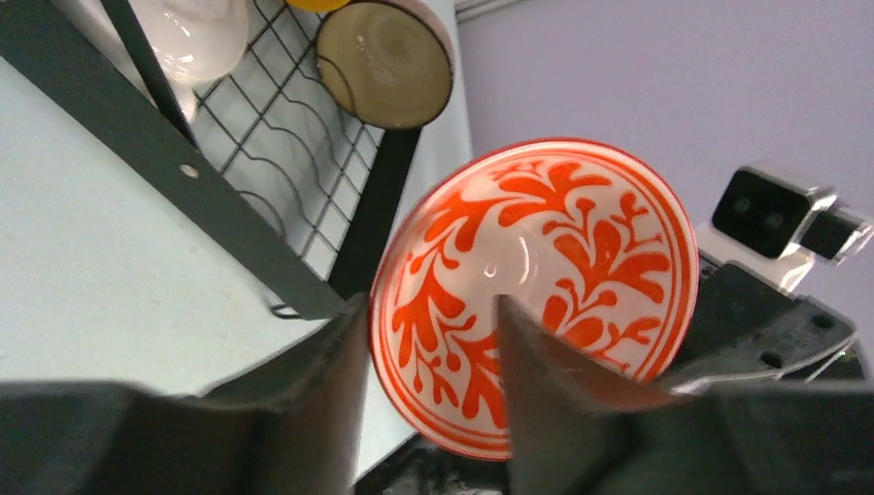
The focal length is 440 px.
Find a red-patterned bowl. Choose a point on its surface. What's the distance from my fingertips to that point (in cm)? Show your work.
Where the fingertips would meet: pixel (432, 301), depth ≈ 14.9 cm
Red-patterned bowl: pixel (553, 226), depth ≈ 16.4 cm
Ahead = object depth - fingertip depth = 16.4 - 14.9 = 1.5 cm
Right of the fingertips ≈ 4.5 cm
Down from the fingertips ≈ -2.6 cm
Total distance = √(ahead² + right² + down²) = √(1.5² + 4.5² + (-2.6)²) = 5.4 cm
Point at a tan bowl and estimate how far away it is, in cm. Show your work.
Location: (383, 43)
Edges: (318, 64), (452, 64)
Size in the image = 452 - 318 = 134 px
Actual size ≈ 12.5 cm
Depth = focal length × actual size / size in the image = 440 × 12.5 / 134 = 41.0 cm
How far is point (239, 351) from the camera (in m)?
0.314
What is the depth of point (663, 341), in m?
0.154
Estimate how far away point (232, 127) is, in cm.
30.7
